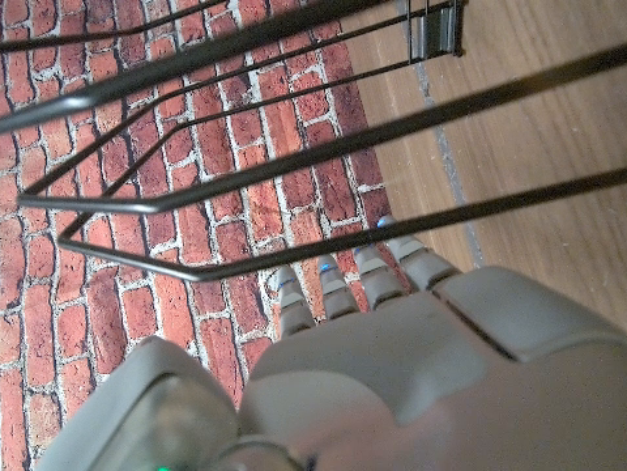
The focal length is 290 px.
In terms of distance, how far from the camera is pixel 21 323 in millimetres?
554

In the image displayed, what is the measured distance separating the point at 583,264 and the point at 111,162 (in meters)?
0.722

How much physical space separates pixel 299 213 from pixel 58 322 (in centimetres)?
50.9

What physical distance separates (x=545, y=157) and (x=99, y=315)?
0.679 meters

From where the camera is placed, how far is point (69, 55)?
643mm

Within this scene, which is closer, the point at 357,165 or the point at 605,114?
the point at 605,114

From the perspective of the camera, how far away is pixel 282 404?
0.061 meters

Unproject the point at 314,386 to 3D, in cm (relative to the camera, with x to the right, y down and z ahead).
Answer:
(0.0, 3.0, 6.3)

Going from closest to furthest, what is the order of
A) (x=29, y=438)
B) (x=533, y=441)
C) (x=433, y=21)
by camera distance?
(x=533, y=441), (x=433, y=21), (x=29, y=438)

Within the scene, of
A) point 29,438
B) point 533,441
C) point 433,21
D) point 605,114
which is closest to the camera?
point 533,441

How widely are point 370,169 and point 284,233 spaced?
19.0 centimetres

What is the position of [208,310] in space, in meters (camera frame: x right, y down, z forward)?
(-0.196, 0.128, 0.531)

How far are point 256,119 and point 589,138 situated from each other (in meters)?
0.531

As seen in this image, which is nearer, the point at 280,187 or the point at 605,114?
the point at 605,114

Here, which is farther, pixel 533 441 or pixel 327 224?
pixel 327 224

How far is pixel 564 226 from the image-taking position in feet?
0.513

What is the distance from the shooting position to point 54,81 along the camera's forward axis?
64.0 centimetres

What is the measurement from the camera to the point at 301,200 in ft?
1.776

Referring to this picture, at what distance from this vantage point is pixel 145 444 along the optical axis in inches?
1.98

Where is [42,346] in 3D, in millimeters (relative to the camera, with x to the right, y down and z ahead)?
(-524, 196, 541)

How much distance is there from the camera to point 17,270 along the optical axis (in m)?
0.582

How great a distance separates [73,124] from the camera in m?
0.617

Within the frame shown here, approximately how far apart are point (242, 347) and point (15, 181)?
61.0 cm
